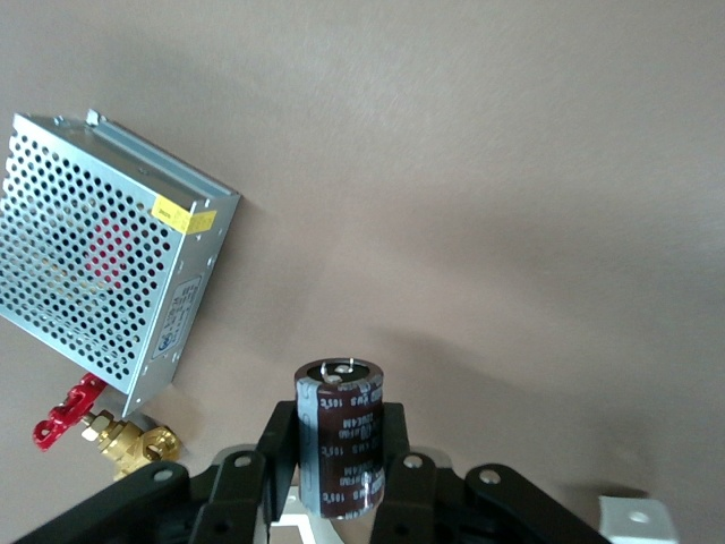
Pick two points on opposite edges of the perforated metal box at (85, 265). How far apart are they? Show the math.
Actual span ≈ 12.1 cm
Edges: (55, 348), (135, 134)
Span in the image = √((135 − 55)² + (348 − 134)²) = 228 px
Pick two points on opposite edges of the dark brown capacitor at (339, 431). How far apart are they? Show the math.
Actual span ≈ 5.4 cm
Edges: (339, 358), (340, 518)
Span in the image = √((340 − 339)² + (518 − 358)²) = 160 px
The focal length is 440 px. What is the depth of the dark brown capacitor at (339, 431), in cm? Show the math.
Distance = focal length × actual span ÷ span in the image = 440 × 5.4 ÷ 160 = 14.8 cm
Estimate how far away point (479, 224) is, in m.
0.198
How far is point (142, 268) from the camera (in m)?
0.207
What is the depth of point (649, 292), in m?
0.187
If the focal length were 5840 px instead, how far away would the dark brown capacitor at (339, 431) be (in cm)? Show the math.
Distance = focal length × actual span ÷ span in the image = 5840 × 5.4 ÷ 160 = 197.1 cm
